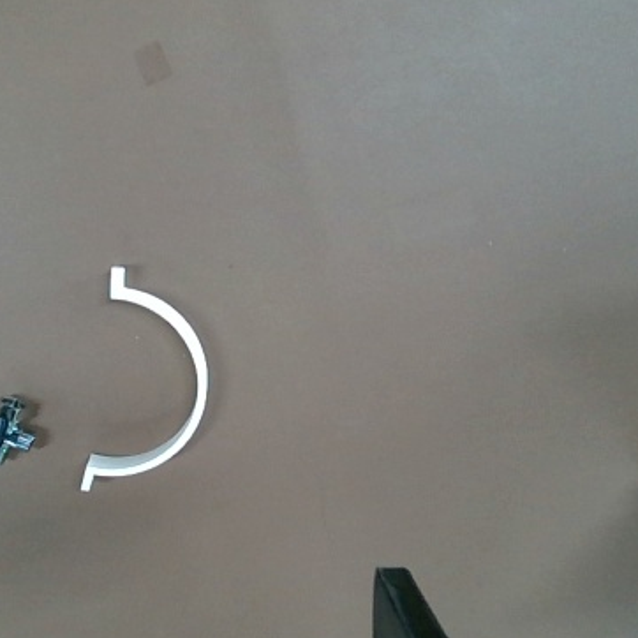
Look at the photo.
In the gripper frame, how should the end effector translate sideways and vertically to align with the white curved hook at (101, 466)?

left: 9.3 cm and down: 9.6 cm

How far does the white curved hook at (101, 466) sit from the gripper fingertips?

44.7 cm

